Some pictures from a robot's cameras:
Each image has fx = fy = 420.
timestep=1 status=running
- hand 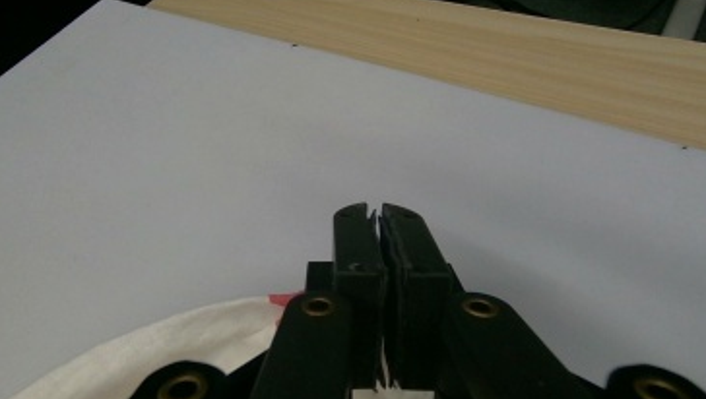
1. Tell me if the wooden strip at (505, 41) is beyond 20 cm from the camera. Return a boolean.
true
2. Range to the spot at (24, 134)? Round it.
25 cm
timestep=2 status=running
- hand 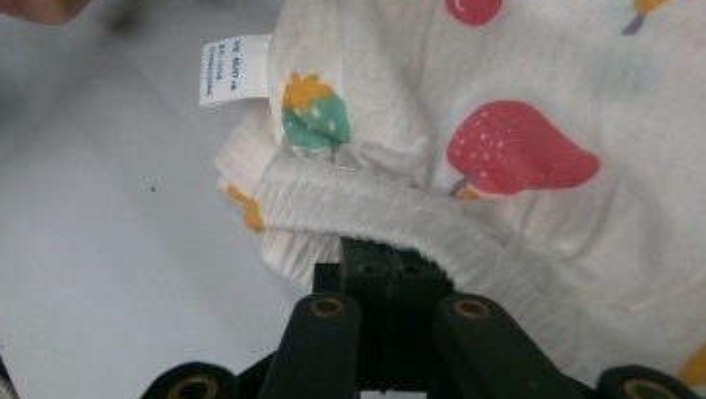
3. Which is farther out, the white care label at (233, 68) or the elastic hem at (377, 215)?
the white care label
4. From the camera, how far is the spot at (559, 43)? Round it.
11 cm
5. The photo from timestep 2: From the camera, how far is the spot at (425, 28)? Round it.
11 cm
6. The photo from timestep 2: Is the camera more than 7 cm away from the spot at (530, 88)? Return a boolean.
true
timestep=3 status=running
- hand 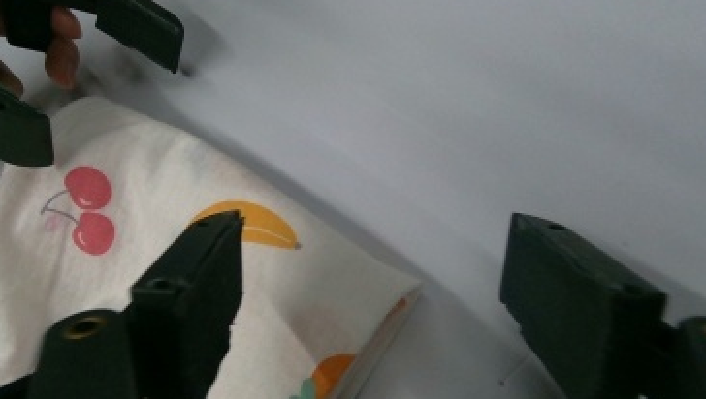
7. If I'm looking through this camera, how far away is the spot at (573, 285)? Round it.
7 cm
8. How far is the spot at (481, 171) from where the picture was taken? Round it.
13 cm
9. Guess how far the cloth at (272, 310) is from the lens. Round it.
11 cm
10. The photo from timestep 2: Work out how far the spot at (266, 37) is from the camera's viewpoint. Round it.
12 cm
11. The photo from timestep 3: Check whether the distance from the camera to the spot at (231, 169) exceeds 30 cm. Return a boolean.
false
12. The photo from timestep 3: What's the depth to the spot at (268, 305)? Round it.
11 cm
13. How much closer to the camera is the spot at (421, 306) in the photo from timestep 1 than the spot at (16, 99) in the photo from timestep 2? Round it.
12 cm
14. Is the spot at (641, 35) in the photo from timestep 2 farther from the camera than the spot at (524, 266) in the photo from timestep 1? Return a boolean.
false
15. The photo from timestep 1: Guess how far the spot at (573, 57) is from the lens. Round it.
24 cm
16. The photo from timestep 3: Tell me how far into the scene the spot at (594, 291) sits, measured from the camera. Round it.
7 cm
